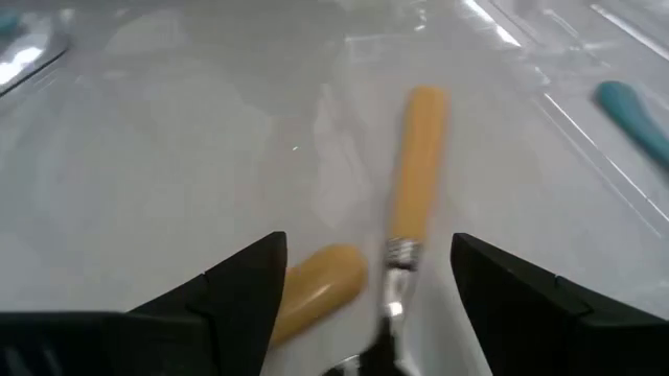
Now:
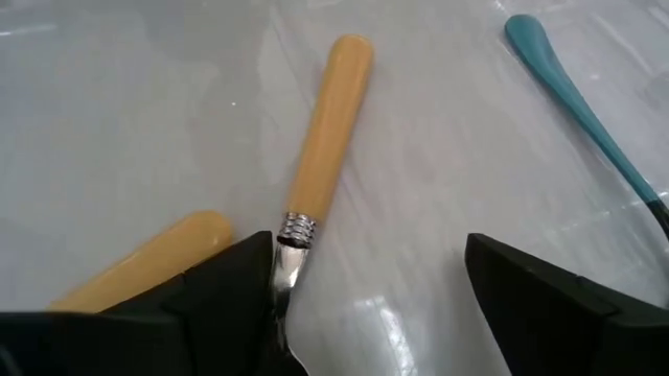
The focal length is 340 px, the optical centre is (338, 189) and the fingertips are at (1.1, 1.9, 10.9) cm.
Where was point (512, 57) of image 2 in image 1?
[606, 121]
